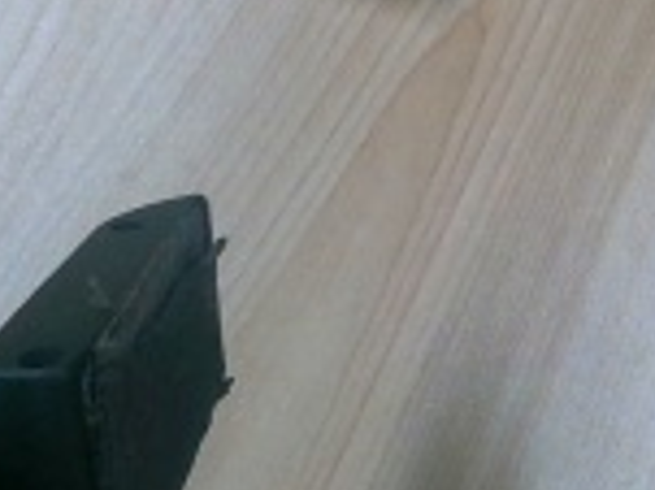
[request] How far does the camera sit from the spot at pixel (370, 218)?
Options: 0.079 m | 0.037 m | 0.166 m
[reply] 0.166 m
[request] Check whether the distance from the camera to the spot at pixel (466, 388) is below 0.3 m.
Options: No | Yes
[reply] Yes
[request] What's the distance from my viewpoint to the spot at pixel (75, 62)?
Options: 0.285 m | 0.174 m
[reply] 0.174 m
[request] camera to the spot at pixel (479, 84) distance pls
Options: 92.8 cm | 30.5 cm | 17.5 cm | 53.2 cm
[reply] 17.5 cm
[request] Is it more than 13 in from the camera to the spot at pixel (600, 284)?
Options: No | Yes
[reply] No
